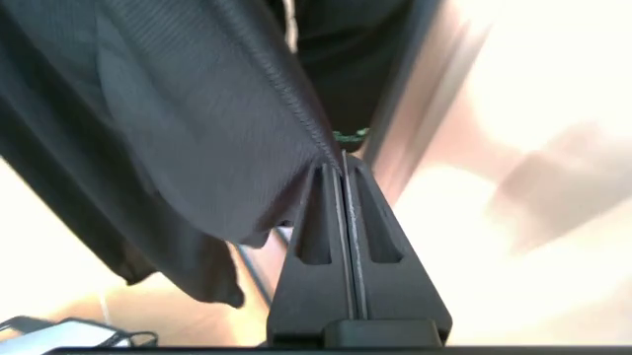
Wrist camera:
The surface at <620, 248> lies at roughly 39.2 centimetres from the camera.
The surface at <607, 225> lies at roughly 39.4 centimetres from the camera.
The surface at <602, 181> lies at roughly 38.7 centimetres from the camera.
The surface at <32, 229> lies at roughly 105.6 centimetres from the camera.
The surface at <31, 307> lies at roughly 92.4 centimetres from the camera.
